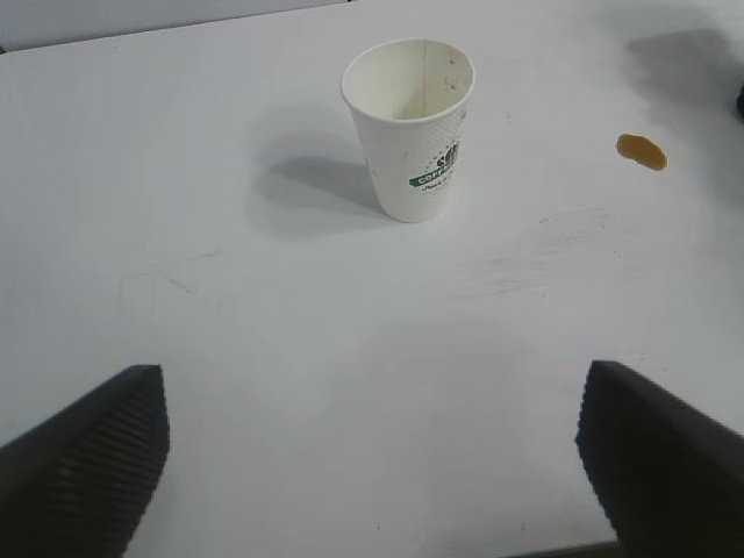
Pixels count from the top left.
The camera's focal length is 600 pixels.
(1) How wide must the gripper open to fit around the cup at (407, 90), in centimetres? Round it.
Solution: Approx. 8 centimetres.
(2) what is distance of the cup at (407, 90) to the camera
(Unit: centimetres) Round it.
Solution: Approx. 47 centimetres.
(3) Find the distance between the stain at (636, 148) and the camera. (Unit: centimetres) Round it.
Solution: Approx. 51 centimetres.
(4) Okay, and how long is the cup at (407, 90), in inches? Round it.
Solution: Approx. 5 inches.
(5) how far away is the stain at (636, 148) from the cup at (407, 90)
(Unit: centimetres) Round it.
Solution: Approx. 20 centimetres.
